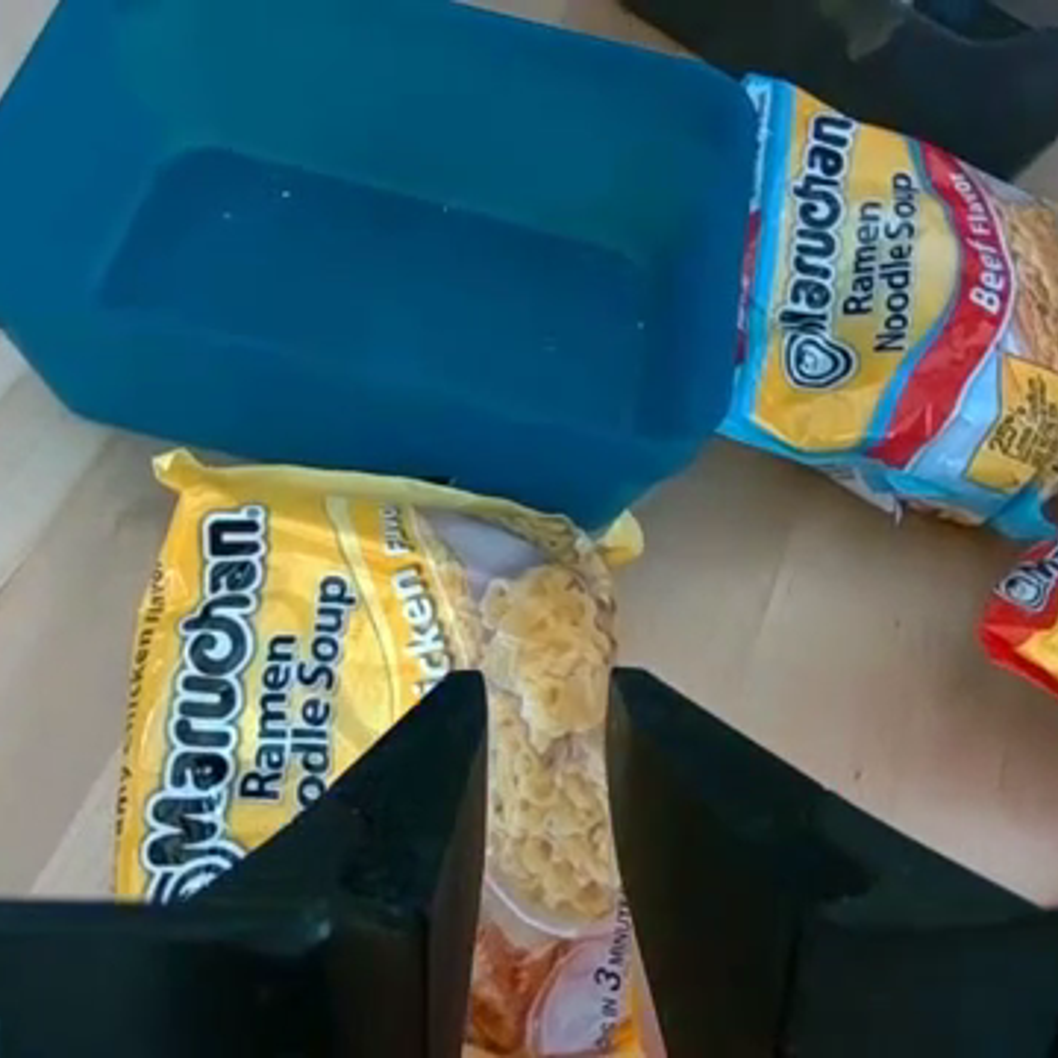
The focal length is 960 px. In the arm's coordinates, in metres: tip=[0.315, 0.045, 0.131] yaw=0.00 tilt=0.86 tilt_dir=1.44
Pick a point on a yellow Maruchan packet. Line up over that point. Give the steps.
Yellow Maruchan packet: pixel (348, 583)
Where the gripper would land: (411, 890)
Error right in the image ~ -0.020 m
Error up in the image ~ 0.060 m
Image right, in the arm's axes = (cos(yaw), sin(yaw)) = (cos(0.00), sin(0.00)) = (1.000, 0.000)
Image up, in the arm's axes = (-sin(yaw), cos(yaw)) = (0.000, 1.000)
Move = error right * image right + error up * image up = -0.020 * (1.000, 0.000) + 0.060 * (0.000, 1.000) = (-0.020, 0.060) m
Target = tip + move = (0.315, 0.045) + (-0.020, 0.060) = (0.295, 0.105) m
Distance to move = sqrt((-0.020)**2 + 0.060**2) = 0.063 m
Already lined up (within 0.02 m)? 0.063 >= 0.02, so no
